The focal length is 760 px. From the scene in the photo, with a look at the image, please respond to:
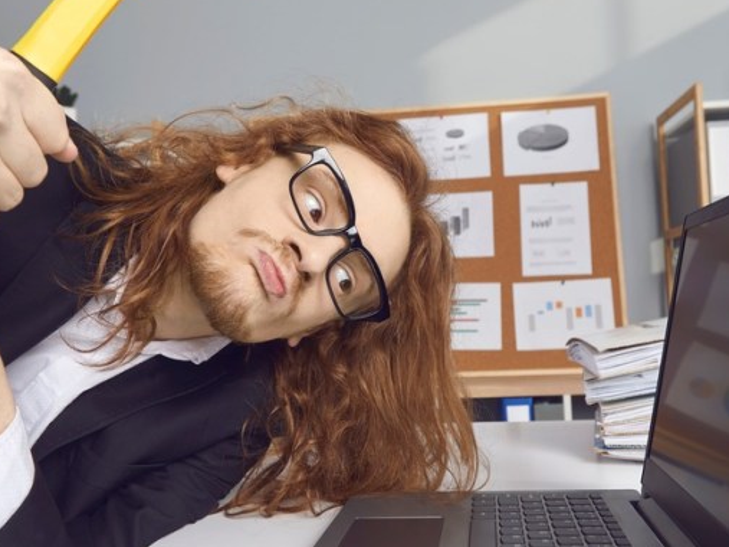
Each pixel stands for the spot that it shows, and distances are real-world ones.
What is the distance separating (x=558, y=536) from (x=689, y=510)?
117 mm

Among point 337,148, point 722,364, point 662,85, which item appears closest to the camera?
point 722,364

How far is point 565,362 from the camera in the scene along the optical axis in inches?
94.1

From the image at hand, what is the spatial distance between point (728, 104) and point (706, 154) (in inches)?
5.8

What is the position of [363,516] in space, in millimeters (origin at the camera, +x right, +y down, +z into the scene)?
(-2, 264, 836)

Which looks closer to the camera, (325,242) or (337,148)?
(325,242)

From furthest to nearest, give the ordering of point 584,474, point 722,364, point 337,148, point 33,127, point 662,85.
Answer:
point 662,85 → point 337,148 → point 584,474 → point 722,364 → point 33,127

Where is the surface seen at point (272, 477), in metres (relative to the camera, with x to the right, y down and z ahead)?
(-0.13, 0.28, 1.04)

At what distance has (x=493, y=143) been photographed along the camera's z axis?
2488mm

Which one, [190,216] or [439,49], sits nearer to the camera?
[190,216]

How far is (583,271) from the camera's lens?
2.43m

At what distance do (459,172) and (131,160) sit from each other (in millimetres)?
1399

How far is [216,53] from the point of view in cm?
267

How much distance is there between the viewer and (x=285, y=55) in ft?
8.69

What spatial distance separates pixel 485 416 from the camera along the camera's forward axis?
2.42 meters

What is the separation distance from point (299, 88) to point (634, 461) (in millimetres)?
1922

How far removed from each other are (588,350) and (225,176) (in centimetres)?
64

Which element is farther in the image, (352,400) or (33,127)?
(352,400)

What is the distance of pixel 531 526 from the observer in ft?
2.47

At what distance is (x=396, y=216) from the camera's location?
1.21 meters

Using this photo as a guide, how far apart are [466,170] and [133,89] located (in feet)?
4.02

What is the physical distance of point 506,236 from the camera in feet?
8.13

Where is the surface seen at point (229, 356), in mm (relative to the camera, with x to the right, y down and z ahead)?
(-218, 132, 1226)
